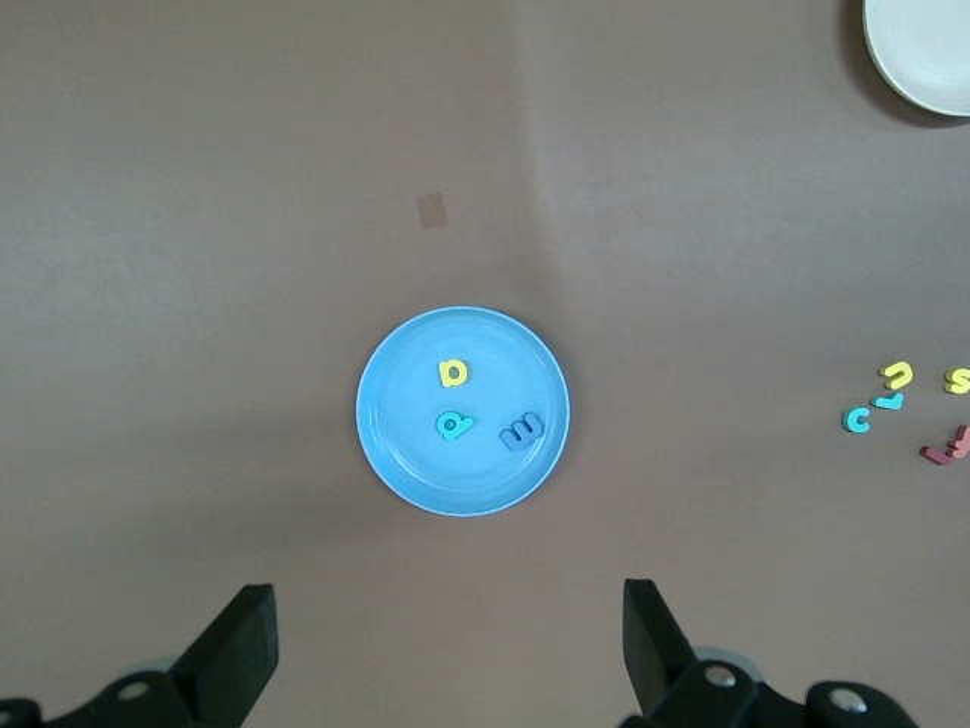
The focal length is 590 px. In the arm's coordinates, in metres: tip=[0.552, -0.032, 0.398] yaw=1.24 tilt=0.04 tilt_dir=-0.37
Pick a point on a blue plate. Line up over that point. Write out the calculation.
Blue plate: pixel (463, 398)
Going straight down, the gripper lands at: (479, 381)
Gap right in the picture ≈ -0.016 m
Gap up in the picture ≈ -0.016 m
Picture right, in the arm's axes = (cos(yaw), sin(yaw)) = (cos(1.24), sin(1.24)) = (0.325, 0.946)
Picture up, in the arm's axes = (-sin(yaw), cos(yaw)) = (-0.946, 0.325)
Move = gap right · picture right + gap up · picture up = -0.016 · (0.325, 0.946) + (-0.016) · (-0.946, 0.325) = (0.010, -0.020) m
Goal = tip + move = (0.552, -0.032) + (0.010, -0.020) = (0.562, -0.052) m
Distance to move = √(0.010² + (-0.020)²) = 0.022 m
Lined up before moving (within 0.02 m)? 0.022 ≥ 0.02, so no
